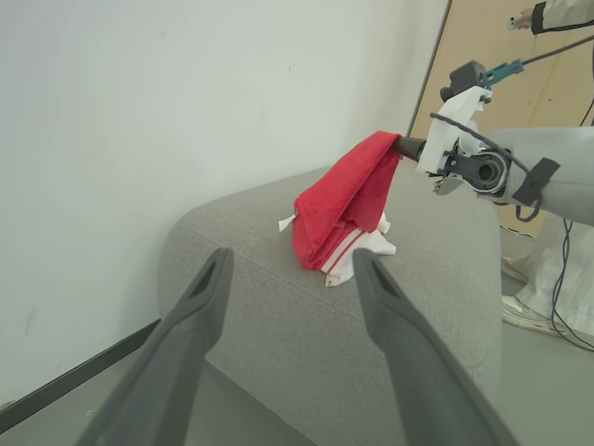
Taking the spot at 113,50 as the closer one, how much farther is the spot at 231,382? Report lengths in cm. Digits only.
23.7
Taking the spot at 0,140 as the closer one, how much farther is the spot at 96,312? Report lengths in cm. Digits only.
21.4
Taking the spot at 332,332 as the closer one, how much farther is the spot at 249,101? Report lengths in cm. Digits only.
24.1
i need the depth for the spot at 212,196
Report lengths in cm. Digits only.
66.6
